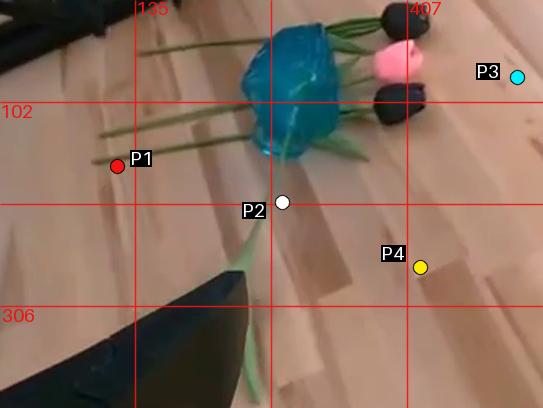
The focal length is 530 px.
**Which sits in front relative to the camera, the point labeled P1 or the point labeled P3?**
the point labeled P3

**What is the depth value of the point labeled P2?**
18.2 inches

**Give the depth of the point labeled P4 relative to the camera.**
15.2 inches

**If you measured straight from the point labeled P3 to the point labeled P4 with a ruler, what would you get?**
7.9 inches

